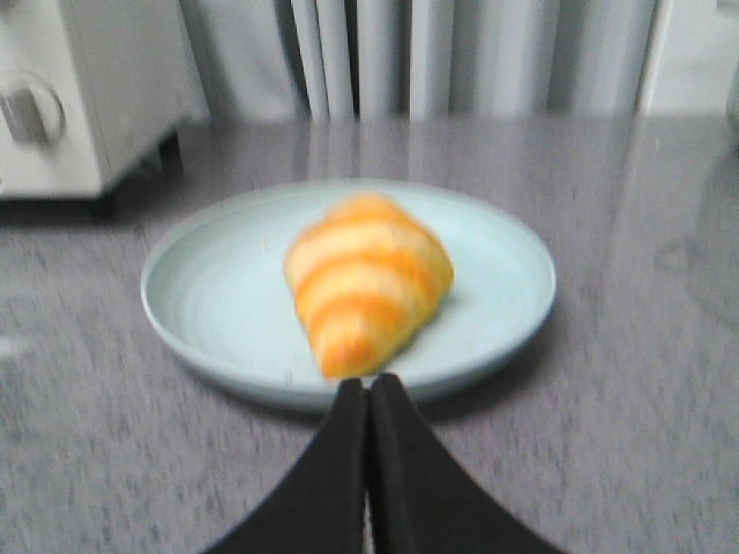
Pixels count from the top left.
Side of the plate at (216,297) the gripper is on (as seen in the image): right
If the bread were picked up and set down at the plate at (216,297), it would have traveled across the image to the left.
